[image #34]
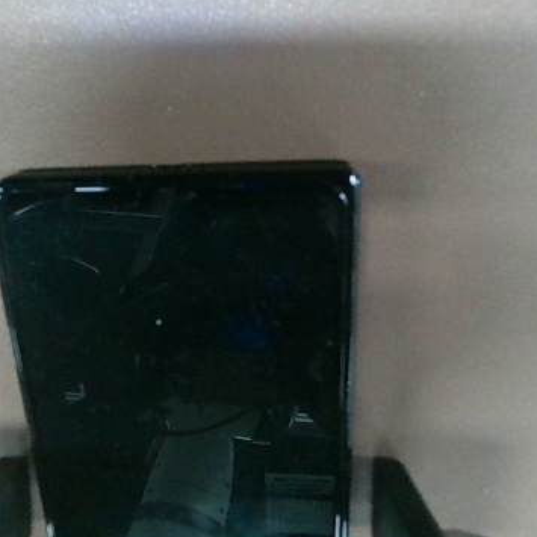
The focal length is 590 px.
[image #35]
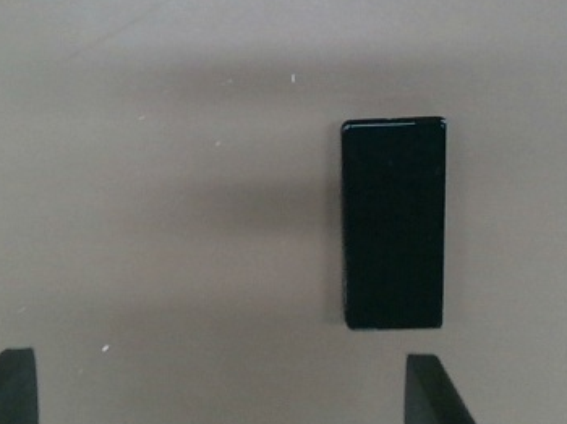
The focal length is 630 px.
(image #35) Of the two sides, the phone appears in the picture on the right.
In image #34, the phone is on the left.
